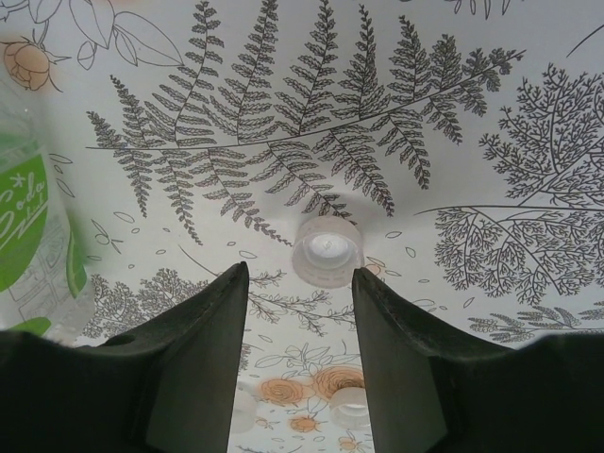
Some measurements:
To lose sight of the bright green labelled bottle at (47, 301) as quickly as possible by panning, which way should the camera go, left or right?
Right.
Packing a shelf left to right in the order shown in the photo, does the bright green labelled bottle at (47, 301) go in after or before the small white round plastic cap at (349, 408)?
Before.
